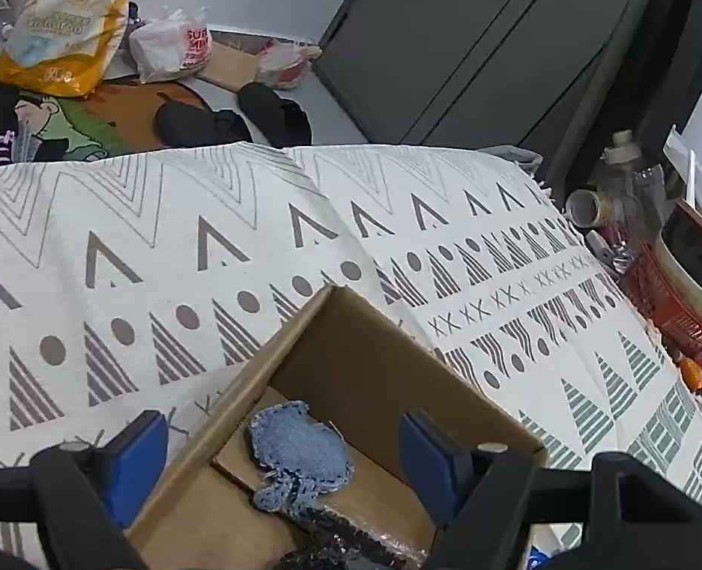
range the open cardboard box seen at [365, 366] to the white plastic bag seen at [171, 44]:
112 cm
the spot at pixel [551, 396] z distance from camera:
48 cm
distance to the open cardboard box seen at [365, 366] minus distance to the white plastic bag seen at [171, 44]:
-85 cm
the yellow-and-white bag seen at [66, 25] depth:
90 cm
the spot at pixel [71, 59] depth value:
97 cm
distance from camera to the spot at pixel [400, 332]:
29 cm
